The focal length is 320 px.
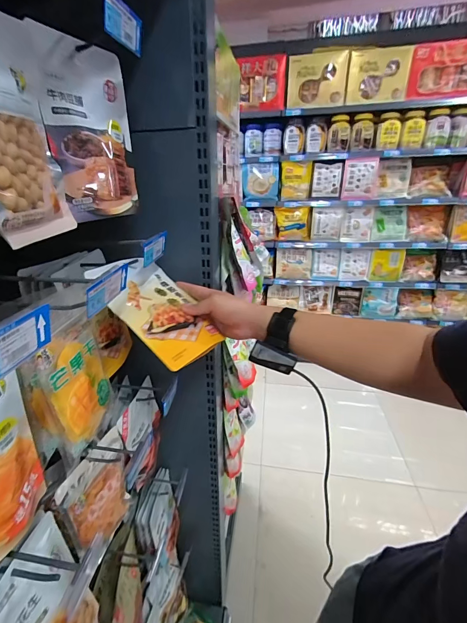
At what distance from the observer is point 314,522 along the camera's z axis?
5.476ft

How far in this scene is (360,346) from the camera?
491 mm

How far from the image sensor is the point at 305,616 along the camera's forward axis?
1.28m

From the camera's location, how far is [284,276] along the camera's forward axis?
262.3cm

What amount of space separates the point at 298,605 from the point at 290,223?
2152 mm

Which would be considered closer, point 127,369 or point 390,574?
point 390,574

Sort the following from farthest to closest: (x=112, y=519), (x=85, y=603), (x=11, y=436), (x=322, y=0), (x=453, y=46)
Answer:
(x=322, y=0)
(x=453, y=46)
(x=112, y=519)
(x=85, y=603)
(x=11, y=436)

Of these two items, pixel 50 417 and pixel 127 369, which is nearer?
pixel 50 417

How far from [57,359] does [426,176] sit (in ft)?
8.33

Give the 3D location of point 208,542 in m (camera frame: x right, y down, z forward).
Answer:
(-0.092, 0.792, 1.084)

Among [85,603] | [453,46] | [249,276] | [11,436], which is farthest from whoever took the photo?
[453,46]

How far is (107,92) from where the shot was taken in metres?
0.48

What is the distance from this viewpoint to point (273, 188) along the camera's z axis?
7.773 ft

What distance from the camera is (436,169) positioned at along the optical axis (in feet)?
7.29

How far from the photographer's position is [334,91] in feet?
6.92

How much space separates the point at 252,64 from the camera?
2.18 metres

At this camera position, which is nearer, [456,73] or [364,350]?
[364,350]

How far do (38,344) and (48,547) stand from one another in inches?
13.96

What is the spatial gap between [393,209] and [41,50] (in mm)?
2393

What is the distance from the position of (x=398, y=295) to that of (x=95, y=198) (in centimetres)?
256.5

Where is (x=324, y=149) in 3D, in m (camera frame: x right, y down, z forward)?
(0.595, -1.084, 2.247)

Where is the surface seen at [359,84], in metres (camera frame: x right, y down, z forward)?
(0.763, -1.404, 2.101)

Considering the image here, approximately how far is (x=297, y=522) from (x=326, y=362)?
1.51 metres
